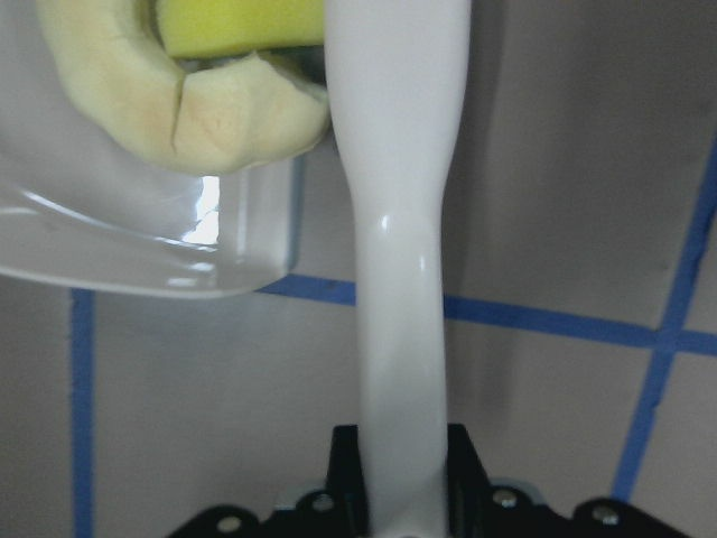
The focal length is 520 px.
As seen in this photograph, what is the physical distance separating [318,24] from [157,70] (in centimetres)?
5.2

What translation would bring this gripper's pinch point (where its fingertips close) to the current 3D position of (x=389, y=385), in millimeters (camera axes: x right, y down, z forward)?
(-5, -29, -27)

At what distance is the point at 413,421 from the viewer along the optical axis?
0.432 ft

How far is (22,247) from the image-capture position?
0.204 m

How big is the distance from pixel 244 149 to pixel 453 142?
0.226 feet

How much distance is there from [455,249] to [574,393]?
8.3 centimetres

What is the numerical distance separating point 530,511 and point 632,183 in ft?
0.460

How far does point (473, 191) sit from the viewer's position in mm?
199

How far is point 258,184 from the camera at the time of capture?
19.9 cm

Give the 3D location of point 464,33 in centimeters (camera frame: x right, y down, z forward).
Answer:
(2.6, -6.2, 13.8)

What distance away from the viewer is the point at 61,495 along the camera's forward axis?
23.6 centimetres

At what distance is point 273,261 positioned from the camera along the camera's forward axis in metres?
0.207

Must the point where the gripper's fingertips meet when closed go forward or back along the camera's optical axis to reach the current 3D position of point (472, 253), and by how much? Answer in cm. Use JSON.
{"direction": "forward", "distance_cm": 4.6}

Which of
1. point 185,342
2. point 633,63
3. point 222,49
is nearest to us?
point 222,49

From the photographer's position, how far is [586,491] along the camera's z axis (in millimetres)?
233

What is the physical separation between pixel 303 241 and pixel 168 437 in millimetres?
108

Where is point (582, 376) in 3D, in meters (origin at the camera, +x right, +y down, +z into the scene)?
(0.092, 0.047, 0.219)

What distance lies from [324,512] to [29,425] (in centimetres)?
18.3

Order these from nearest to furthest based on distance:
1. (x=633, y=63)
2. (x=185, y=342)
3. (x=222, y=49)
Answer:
(x=222, y=49), (x=633, y=63), (x=185, y=342)

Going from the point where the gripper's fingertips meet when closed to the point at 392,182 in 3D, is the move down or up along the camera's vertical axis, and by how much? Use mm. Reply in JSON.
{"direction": "up", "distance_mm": 82}

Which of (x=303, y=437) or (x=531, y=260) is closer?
(x=531, y=260)

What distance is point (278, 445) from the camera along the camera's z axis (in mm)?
228

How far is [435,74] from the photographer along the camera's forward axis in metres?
0.134

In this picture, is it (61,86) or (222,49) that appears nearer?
(222,49)

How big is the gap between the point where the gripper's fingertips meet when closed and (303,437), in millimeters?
79

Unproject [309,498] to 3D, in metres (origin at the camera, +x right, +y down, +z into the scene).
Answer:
(-0.012, 0.051, 0.113)
